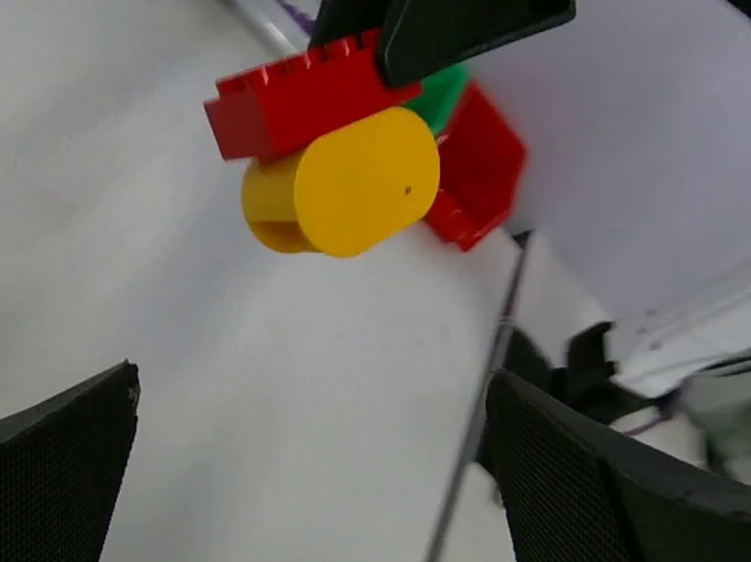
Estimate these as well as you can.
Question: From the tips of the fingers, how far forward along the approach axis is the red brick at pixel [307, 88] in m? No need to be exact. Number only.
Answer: 0.08

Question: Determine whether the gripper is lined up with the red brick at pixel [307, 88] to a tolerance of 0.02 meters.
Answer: no

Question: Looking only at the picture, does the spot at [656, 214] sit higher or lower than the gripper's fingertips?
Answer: higher

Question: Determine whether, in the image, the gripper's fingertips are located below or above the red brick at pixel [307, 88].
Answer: below

